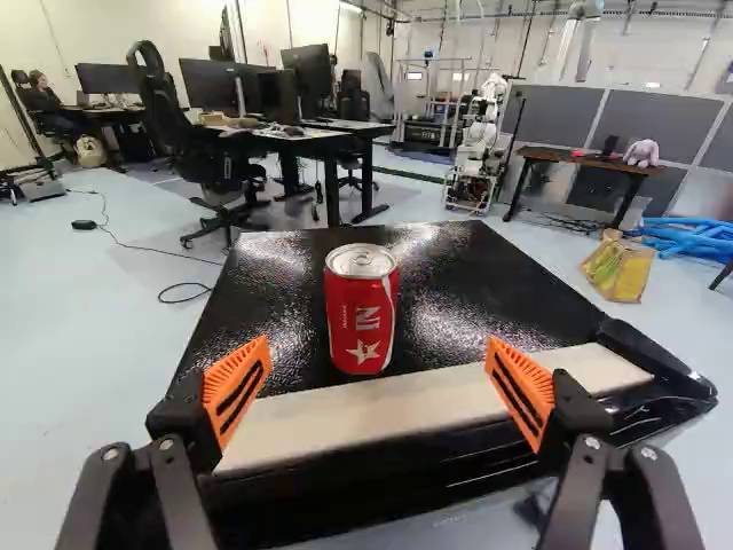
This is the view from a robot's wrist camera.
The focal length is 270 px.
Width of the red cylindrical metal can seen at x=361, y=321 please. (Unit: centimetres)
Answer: 5.6 cm wide.
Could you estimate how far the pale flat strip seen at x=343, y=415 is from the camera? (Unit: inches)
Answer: 8.4 in from the camera.
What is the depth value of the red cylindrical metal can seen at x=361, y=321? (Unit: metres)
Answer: Its depth is about 0.211 m.
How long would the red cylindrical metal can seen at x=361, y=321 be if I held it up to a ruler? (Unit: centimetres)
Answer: That's around 11.5 cm.
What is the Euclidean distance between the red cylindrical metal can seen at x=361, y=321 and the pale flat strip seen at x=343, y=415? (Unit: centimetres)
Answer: I get 7.5 cm.
